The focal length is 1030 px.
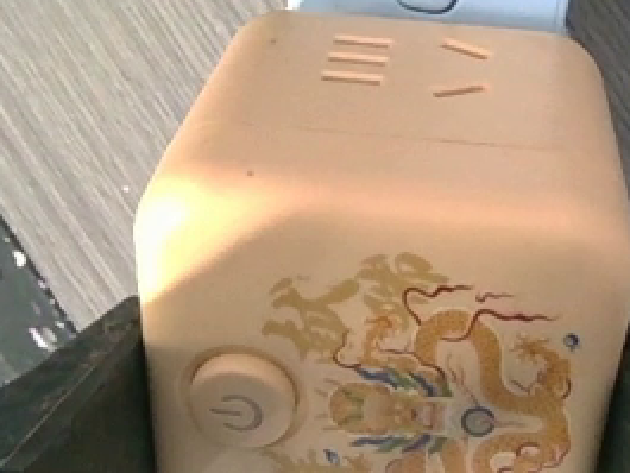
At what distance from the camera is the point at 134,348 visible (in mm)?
131

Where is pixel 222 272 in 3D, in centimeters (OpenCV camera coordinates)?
(-1.0, 0.4, 11.4)

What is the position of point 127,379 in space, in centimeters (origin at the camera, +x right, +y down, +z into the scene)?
(-2.2, 1.7, 12.7)

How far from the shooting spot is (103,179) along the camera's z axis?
292 millimetres

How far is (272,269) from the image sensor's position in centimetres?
11.3

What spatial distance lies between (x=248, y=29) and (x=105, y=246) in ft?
0.564

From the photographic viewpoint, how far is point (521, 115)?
0.398 feet

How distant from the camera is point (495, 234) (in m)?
0.106

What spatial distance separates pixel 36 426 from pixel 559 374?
5.5 centimetres

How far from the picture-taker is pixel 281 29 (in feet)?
0.461

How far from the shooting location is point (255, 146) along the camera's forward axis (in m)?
0.115

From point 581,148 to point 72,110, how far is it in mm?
200

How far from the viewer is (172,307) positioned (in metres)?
0.117

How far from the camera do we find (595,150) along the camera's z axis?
0.384 ft

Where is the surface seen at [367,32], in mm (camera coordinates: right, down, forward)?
(7, -28, 141)

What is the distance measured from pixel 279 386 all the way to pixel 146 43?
0.535 feet
